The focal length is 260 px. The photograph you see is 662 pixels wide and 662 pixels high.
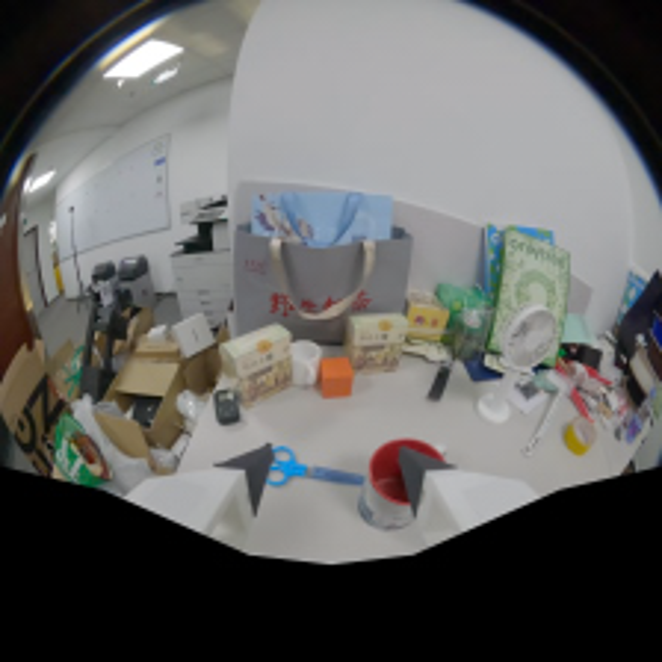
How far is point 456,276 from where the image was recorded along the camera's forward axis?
57.1 centimetres

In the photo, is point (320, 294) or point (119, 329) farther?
point (119, 329)

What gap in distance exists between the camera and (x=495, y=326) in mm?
489

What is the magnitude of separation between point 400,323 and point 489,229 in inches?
13.53

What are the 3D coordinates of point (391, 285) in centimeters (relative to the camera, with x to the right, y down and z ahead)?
(11.3, -8.9, 46.9)

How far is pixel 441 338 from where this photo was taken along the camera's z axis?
0.560 meters

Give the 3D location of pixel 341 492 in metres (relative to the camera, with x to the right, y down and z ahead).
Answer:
(0.013, 0.200, 0.280)

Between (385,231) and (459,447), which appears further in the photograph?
(385,231)

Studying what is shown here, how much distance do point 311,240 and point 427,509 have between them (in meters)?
0.480

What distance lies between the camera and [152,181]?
2116 millimetres

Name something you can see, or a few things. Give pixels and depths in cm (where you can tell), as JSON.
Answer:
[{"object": "whiteboard", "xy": [125, 193]}, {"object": "white wall", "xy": [444, 134], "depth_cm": 39.5}, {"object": "cluttered tabletop", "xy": [489, 444], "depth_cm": 32.5}]

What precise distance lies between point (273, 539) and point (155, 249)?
3.503 metres

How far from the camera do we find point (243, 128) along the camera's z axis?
16.16 inches

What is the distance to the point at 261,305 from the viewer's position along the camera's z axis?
19.09 inches

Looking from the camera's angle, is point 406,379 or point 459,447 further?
point 406,379

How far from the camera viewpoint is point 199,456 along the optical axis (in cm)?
30.5

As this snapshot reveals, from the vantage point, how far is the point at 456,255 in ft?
1.783

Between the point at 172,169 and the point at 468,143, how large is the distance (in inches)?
122.03
